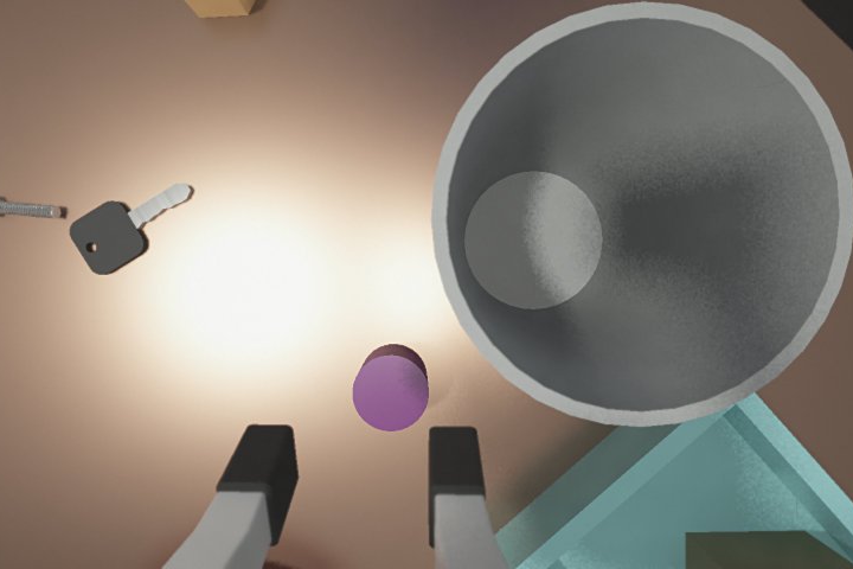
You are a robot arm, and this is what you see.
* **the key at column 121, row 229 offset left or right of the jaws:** 10.4 cm to the left.
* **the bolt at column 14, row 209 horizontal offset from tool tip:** 14.3 cm to the left.
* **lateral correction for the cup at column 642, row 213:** 8.2 cm to the right.
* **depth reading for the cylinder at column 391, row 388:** 17.6 cm.
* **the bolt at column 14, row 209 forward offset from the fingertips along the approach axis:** 10.8 cm.
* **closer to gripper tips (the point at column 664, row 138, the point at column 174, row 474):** The point at column 664, row 138.
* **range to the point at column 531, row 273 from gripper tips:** 11.7 cm.
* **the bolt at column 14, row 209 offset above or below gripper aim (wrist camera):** 2.0 cm up.
